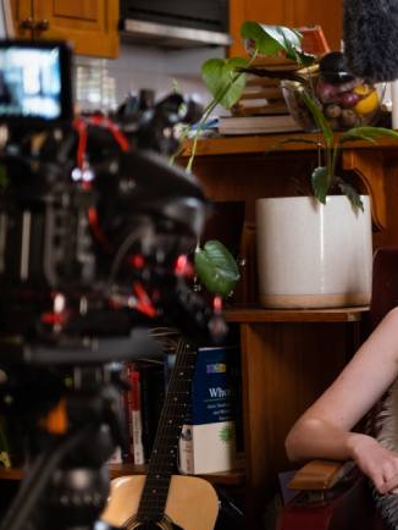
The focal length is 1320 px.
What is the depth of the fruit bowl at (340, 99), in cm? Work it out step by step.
Edges: (283, 98), (381, 98)
True size ≈ 19.2 cm
Size in the image = 381 - 283 = 98 px
Distance from the camera = focal length · true size / size in the image = 1320 · 19.2 / 98 = 258.6 cm
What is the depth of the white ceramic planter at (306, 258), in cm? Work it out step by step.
Edges: (256, 252), (372, 252)
True size ≈ 22.4 cm
Size in the image = 372 - 256 = 116 px
Distance from the camera = focal length · true size / size in the image = 1320 · 22.4 / 116 = 254.9 cm
